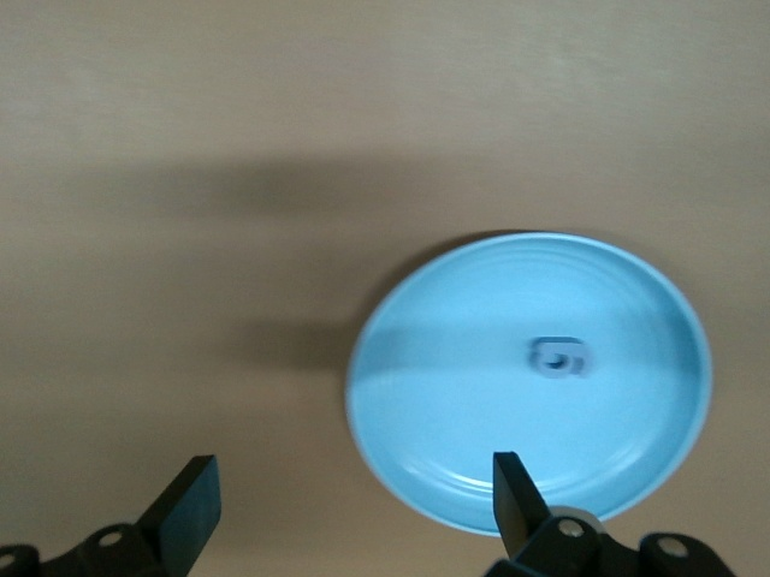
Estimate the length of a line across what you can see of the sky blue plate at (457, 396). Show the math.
Physical span ≈ 20.0 cm
Opposite edges: (345, 409), (709, 353)
Span in the image = √((709 − 345)² + (409 − 353)²) = 368 px
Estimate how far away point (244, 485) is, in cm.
32.7
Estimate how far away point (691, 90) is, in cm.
22.3
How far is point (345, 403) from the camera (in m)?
0.30
